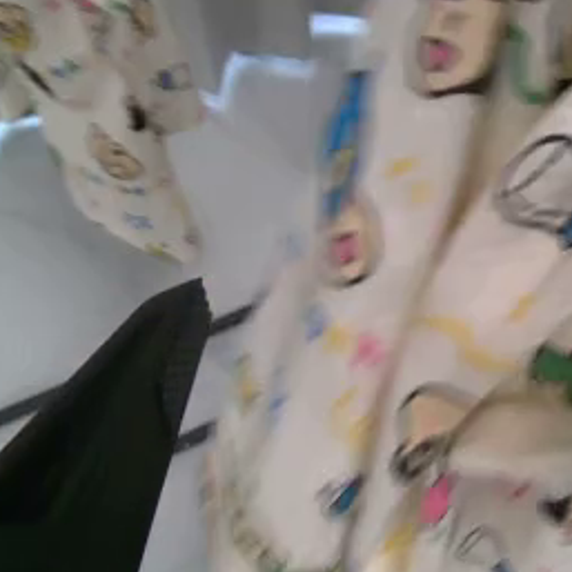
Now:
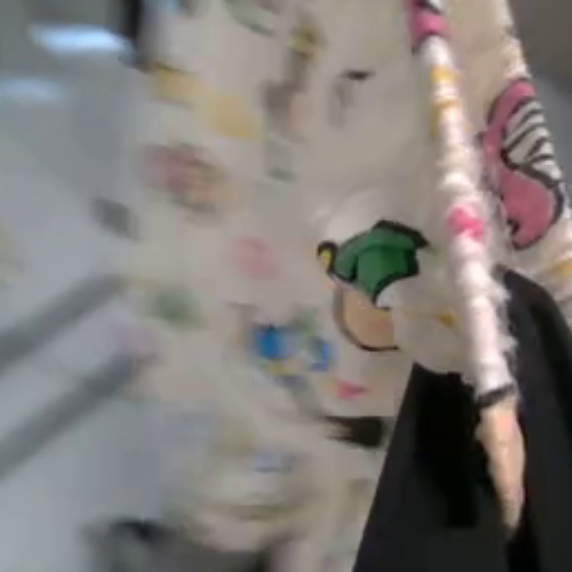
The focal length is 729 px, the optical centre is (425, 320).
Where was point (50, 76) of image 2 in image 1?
[305, 58]
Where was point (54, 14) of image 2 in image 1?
out of view
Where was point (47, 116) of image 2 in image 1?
[289, 95]
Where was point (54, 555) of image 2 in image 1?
out of view
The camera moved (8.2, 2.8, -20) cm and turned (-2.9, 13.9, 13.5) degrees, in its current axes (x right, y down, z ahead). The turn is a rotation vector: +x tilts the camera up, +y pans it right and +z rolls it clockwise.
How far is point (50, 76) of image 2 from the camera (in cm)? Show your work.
Match in image 1: (305, 58)
Lens distortion: too large to triangulate
Depth by eye ≈ 136.7 cm
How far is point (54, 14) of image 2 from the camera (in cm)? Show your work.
Match in image 1: out of view, so can't triangulate
Depth by eye ≈ 133.5 cm
